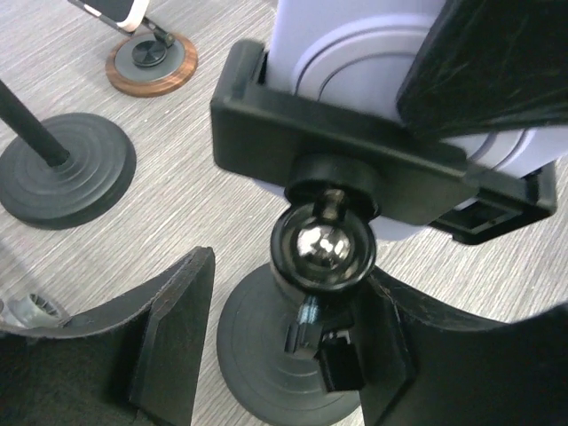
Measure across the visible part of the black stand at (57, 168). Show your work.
Real size ≈ 10.8 cm
Edge pixels: (5, 150), (124, 191)
Size in pixels = √((124 − 5)² + (191 − 150)²) = 126 px
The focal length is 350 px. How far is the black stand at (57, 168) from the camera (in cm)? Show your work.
Depth = focal length × real size ÷ size in pixels = 350 × 10.8 ÷ 126 = 30.0 cm
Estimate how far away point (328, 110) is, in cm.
8.4
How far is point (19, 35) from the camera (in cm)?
37.8
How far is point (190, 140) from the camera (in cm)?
31.7
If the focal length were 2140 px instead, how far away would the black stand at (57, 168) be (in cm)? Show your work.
Depth = focal length × real size ÷ size in pixels = 2140 × 10.8 ÷ 126 = 183.4 cm
